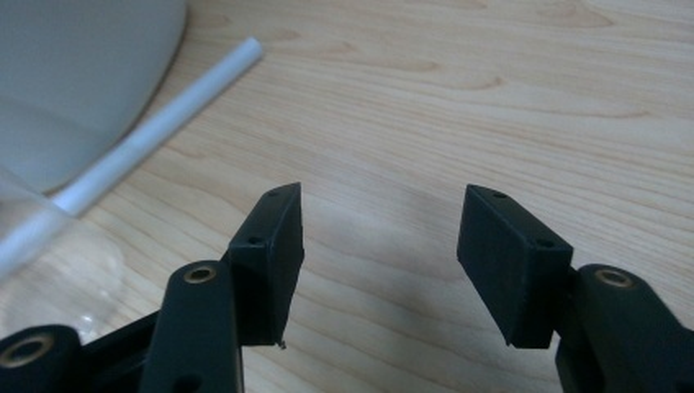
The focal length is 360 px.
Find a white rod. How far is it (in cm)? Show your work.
Pixel: (90, 185)
Endpoints: (63, 209), (259, 46)
Apparent size = sqrt((259 - 63)^2 + (209 - 46)^2) = 255 px
Real size ≈ 12.7 cm
Distance = focal length * real size / apparent size = 360 * 12.7 / 255 = 17.9 cm
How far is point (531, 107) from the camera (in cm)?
16.8
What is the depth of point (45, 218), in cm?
16.2
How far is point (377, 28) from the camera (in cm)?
20.6
